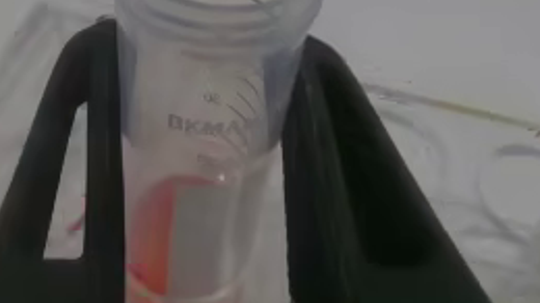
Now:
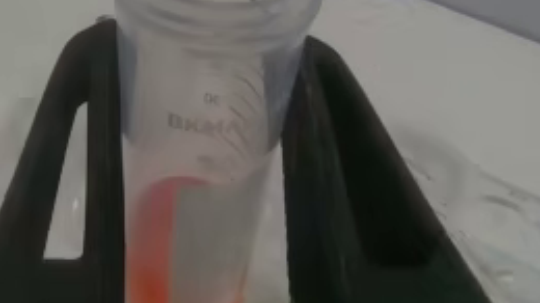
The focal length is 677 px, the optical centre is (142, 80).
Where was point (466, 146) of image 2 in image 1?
[532, 117]
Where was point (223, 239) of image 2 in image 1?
moved
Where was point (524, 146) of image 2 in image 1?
out of view
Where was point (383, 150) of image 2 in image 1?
on the gripper
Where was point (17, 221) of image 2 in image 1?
on the gripper
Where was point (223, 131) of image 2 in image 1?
moved
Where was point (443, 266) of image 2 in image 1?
on the gripper
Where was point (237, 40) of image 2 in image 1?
moved
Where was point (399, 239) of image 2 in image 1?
on the gripper
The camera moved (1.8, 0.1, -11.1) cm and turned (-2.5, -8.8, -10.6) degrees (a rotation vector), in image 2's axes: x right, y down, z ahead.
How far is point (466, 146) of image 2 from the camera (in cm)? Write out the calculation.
In image 1: (532, 117)
Lens distortion: small
With the camera's turn undone = (532, 117) rotated by (2.5, 8.8, 10.6) degrees = (670, 179)
Shift in x = 670 - 466 = 204 px
Pixels from centre = 670 - 142 = 528 px
Depth = (focal length · move right - pixels from centre · move ahead) / shift = (677 · 1.8 - 528 · (-11.1)) / 204 = (1218.6 - (-5860.8)) / 204 = 7079.4 / 204 = 34.7 cm
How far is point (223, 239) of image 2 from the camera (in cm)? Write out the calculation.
In image 1: it moved, so can't triangulate
Estimated depth ≈ 13.2 cm
